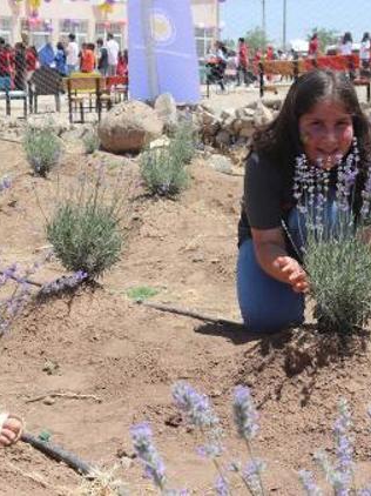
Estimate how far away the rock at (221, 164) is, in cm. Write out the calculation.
Endpoints: (208, 157), (233, 169)
True size ≈ 29.5 cm
Size in the image = √((233 − 208)² + (169 − 157)²) = 28 px
Focal length ≈ 920 px
Depth = focal length × true size ÷ size in the image = 920 × 29.5 ÷ 28 = 969.3 cm
